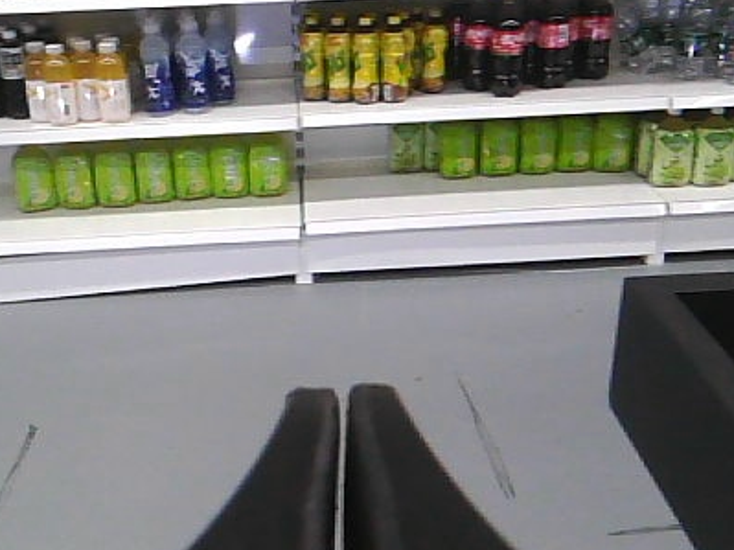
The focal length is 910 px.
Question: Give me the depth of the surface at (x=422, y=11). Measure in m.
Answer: 2.270 meters

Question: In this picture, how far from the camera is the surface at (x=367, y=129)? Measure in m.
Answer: 2.528 meters

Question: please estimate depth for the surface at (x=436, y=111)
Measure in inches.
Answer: 86.8 inches

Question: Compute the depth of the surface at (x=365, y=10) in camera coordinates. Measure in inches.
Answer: 89.6 inches

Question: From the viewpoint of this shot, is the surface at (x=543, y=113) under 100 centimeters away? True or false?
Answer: false

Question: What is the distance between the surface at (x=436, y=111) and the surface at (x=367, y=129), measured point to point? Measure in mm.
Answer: 365 millimeters

